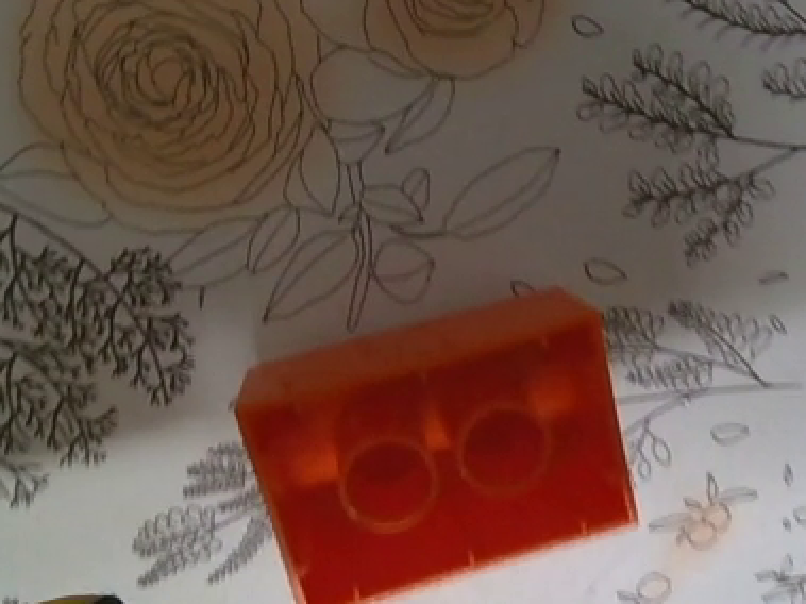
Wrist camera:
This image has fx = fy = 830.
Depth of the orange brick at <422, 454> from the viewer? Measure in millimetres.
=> 109
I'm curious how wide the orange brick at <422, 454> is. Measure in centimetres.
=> 4.7
